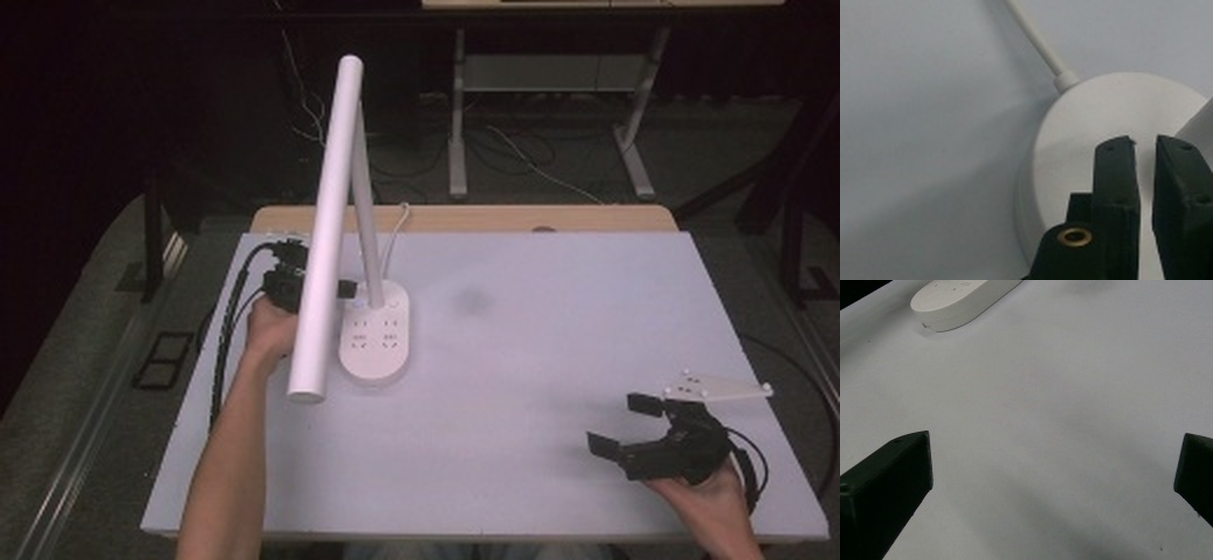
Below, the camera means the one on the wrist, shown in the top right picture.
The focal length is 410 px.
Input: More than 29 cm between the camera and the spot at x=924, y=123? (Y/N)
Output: N.
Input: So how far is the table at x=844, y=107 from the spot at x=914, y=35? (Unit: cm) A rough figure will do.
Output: Around 4 cm.
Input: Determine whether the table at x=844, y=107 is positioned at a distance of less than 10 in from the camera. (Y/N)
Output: Y.
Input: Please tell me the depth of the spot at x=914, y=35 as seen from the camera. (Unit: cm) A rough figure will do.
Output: Around 19 cm.
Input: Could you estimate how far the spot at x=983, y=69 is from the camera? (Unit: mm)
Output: Around 186 mm.
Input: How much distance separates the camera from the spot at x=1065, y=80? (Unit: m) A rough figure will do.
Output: Around 0.17 m.
